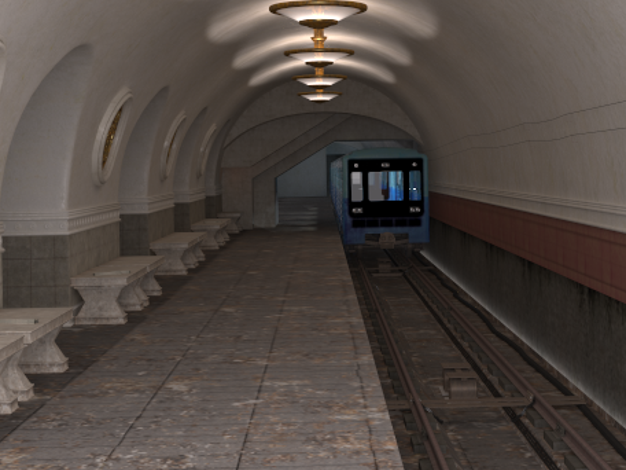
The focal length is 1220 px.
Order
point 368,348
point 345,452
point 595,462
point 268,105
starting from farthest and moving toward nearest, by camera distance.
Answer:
point 268,105, point 368,348, point 595,462, point 345,452

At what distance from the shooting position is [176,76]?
17647 mm

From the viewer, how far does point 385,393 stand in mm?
14411

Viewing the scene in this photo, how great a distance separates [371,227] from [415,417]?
18224mm

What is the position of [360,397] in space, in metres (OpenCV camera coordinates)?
(0.34, 1.15, 8.74)

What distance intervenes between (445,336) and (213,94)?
21.9 feet

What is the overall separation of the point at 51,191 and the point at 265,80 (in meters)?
15.3

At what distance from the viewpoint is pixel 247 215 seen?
33324 mm

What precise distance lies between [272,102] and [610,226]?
797 inches

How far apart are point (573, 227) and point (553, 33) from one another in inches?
116

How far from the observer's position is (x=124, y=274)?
13.6 metres

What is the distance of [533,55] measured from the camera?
43.2 feet

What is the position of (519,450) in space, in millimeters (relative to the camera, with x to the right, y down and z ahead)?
(2017, 2088, 11941)

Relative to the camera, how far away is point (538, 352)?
16.9 meters

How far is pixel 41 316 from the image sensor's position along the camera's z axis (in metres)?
9.77

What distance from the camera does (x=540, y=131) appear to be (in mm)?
14971

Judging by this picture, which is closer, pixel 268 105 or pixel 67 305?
pixel 67 305

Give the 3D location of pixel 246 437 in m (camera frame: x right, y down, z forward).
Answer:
(-0.40, 1.23, 7.56)

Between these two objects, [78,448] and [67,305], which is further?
[67,305]

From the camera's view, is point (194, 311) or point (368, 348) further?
point (194, 311)

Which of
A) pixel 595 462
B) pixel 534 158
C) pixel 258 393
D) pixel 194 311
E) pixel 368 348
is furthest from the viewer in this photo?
pixel 534 158

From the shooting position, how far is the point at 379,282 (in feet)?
96.4

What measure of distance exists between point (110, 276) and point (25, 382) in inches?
169
